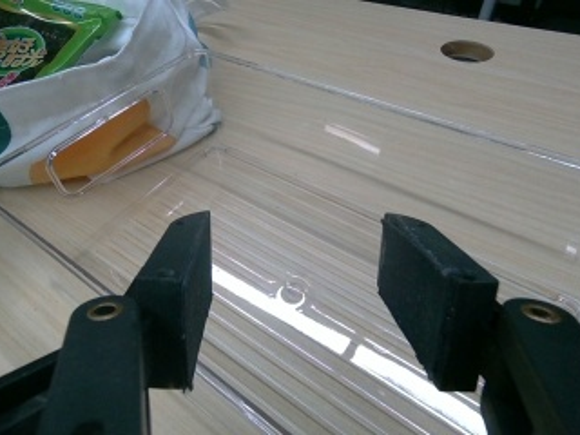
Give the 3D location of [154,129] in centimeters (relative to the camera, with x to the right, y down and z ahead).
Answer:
(-9.8, -6.4, 28.0)

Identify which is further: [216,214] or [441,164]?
[441,164]

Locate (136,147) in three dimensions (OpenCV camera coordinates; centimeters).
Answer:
(-11.1, -5.1, 27.7)

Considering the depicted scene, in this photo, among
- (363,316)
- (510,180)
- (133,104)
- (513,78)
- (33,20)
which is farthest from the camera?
(513,78)

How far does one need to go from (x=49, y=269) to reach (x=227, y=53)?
293 mm

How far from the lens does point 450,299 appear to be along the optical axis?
7.5 cm

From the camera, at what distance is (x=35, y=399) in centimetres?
6.1

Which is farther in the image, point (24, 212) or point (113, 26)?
point (113, 26)

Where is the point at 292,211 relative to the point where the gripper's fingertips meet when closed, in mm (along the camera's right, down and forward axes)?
(1, -11, 147)

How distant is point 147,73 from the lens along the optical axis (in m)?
0.237

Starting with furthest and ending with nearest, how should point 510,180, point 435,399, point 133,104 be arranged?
1. point 510,180
2. point 133,104
3. point 435,399

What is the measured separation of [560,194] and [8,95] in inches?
13.30

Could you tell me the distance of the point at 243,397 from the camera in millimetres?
180

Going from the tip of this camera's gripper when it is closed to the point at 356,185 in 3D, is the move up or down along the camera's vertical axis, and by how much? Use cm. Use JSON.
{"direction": "up", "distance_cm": 2.8}

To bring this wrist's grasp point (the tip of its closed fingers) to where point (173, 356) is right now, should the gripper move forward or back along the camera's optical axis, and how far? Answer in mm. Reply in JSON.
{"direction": "back", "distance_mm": 40}

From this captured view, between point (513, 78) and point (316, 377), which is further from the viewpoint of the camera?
point (513, 78)

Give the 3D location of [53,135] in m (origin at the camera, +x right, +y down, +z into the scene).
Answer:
(-0.142, -0.050, 0.226)

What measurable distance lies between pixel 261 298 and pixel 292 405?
5.8 centimetres

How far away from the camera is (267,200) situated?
10.52 inches

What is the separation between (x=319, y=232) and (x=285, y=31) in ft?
0.992

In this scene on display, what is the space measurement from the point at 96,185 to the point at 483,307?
27.3 centimetres

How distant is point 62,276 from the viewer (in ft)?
0.741

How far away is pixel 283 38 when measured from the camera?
17.25 inches

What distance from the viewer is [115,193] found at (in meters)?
0.274

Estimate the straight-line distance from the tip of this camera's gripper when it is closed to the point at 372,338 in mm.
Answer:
110

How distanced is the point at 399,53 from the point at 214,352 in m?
0.349

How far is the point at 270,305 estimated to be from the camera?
0.213m
